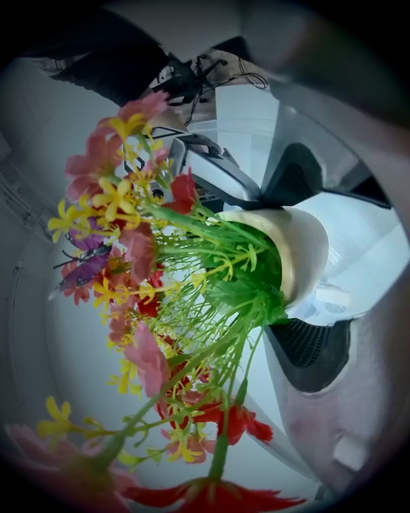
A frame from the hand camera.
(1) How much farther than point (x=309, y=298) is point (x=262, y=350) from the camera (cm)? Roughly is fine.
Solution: about 22 cm
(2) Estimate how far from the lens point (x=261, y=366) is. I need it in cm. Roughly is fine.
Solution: about 63 cm
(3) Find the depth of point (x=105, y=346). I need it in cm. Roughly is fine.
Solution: about 62 cm
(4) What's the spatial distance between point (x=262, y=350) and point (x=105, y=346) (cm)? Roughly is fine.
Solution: about 113 cm
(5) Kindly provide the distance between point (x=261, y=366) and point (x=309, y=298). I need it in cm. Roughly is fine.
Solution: about 59 cm
